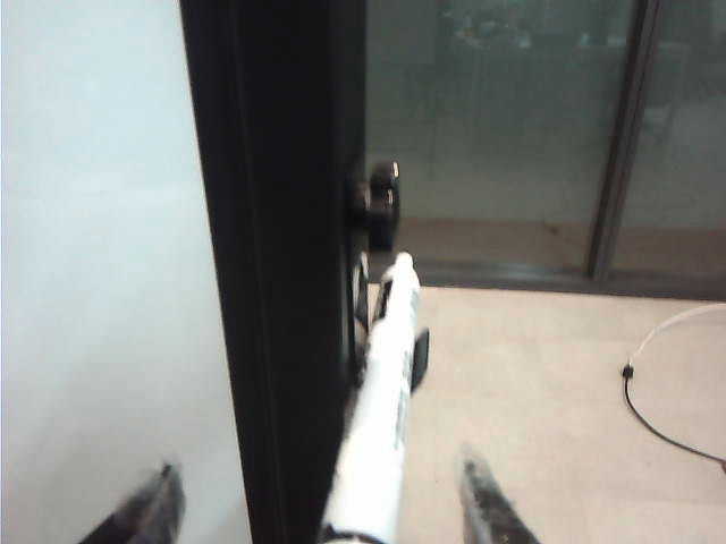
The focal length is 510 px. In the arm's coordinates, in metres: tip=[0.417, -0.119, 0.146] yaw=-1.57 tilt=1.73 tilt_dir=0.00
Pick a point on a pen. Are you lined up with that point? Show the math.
Pen: at (380, 421)
Spot straight below the gripper: (322, 506)
Gap right in the image ≈ 0.012 m
Gap up in the image ≈ 0.023 m
Image right, in the arm's axes = (cos(yaw), sin(yaw)) = (cos(-1.57), sin(-1.57)) = (0.001, -1.000)
Image up, in the arm's axes = (-sin(yaw), cos(yaw)) = (1.000, 0.001)
Move = gap right × image right + gap up × image up = 0.012 × (0.001, -1.000) + 0.023 × (1.000, 0.001) = (0.023, -0.012) m
Goal = tip + move = (0.417, -0.119) + (0.023, -0.012) = (0.440, -0.131) m
Distance to move = √(0.023² + (-0.012)²) = 0.026 m
Lined up (within 0.02 m)? 0.026 ≥ 0.02, so no
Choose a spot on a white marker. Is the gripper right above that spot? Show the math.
White marker: at (391, 295)
Spot straight below the gripper: (322, 506)
Gap right in the image ≈ 0.016 m
Gap up in the image ≈ 0.081 m
Image right, in the arm's axes = (cos(yaw), sin(yaw)) = (cos(-1.57), sin(-1.57)) = (0.001, -1.000)
Image up, in the arm's axes = (-sin(yaw), cos(yaw)) = (1.000, 0.001)
Move = gap right × image right + gap up × image up = 0.016 × (0.001, -1.000) + 0.081 × (1.000, 0.001) = (0.081, -0.016) m
Goal = tip + move = (0.417, -0.119) + (0.081, -0.016) = (0.498, -0.135) m
Distance to move = √(0.081² + (-0.016)²) = 0.083 m
Lined up (within 0.02 m)? 0.083 ≥ 0.02, so no
